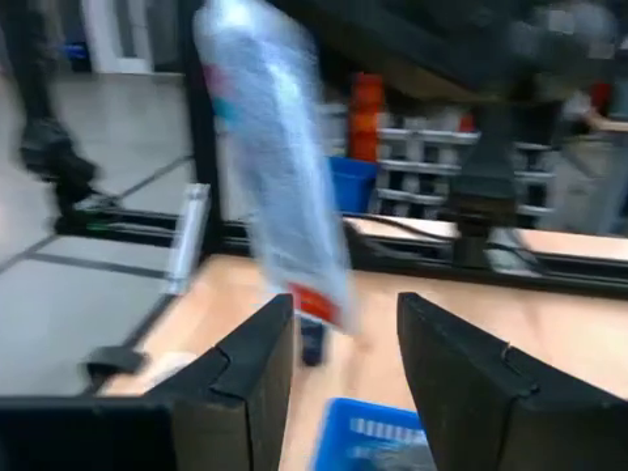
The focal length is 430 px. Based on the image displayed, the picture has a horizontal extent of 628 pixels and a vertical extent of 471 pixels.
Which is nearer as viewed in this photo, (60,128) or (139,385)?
(139,385)

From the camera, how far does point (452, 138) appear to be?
2.03 metres

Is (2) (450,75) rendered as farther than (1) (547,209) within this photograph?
No

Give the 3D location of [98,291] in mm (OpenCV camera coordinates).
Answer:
(-1013, 261, 1949)

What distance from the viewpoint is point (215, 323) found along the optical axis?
479 mm

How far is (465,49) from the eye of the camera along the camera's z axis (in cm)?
11.5

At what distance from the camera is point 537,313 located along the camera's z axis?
0.51 meters

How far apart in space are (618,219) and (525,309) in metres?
2.27

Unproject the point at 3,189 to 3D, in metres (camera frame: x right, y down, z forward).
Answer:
(-2.282, -0.341, 3.010)

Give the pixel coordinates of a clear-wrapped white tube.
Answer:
(276, 172)

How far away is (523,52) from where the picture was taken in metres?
0.11

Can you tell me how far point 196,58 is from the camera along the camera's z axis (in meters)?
0.49

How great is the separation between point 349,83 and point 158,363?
370 millimetres

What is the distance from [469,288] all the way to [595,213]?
2260mm

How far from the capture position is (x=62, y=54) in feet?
16.71

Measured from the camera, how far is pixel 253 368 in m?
0.07

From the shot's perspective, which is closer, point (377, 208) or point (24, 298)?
point (24, 298)

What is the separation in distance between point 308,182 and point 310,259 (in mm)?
22
